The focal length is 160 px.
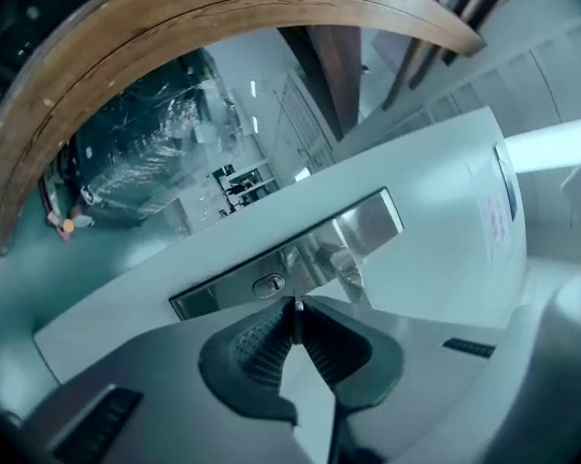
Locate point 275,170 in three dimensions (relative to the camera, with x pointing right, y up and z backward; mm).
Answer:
(-341, 1421, -3564)

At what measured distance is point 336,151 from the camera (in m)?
2.058

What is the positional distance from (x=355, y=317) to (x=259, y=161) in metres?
3.804

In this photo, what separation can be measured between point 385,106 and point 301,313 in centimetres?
179.0

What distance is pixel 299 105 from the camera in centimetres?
221.3

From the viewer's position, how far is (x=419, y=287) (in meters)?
0.233

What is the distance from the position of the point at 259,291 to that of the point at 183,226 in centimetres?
203.1

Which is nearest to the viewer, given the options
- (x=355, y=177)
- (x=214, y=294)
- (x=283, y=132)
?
(x=214, y=294)

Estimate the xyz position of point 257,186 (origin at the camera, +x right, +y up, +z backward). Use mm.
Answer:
(-709, 977, -3367)

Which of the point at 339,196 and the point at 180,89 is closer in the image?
the point at 339,196

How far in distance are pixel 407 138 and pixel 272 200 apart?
0.268 metres

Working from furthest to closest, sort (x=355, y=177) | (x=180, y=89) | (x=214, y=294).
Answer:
(x=180, y=89) > (x=355, y=177) > (x=214, y=294)

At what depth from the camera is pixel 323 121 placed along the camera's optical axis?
1973mm

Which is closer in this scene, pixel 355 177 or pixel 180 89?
pixel 355 177

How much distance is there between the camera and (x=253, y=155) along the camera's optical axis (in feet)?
11.165

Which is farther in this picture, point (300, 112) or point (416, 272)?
point (300, 112)

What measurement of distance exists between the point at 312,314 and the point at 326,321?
0.017 m

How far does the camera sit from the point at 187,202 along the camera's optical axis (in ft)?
6.421

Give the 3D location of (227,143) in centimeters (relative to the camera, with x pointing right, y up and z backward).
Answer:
(-33.4, 46.0, -75.1)

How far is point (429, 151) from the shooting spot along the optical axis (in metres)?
0.234

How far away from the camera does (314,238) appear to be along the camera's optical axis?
195mm

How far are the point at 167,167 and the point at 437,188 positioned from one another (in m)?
0.997

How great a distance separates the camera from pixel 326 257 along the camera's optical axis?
197 millimetres
